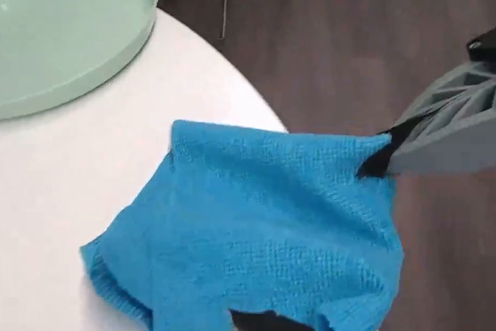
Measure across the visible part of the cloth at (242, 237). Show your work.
Real span ≈ 14.1 cm
Edge pixels: (81, 251), (393, 224)
Apparent span = √((393 − 81)² + (251 − 224)²) = 313 px
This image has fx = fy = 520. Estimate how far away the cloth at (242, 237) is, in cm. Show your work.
Distance = focal length × real span ÷ apparent span = 520 × 14.1 ÷ 313 = 23.4 cm
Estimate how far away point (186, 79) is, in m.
0.323
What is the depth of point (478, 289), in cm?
103.0
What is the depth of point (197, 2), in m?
1.755
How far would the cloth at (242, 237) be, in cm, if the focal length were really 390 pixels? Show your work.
Distance = focal length × real span ÷ apparent span = 390 × 14.1 ÷ 313 = 17.6 cm
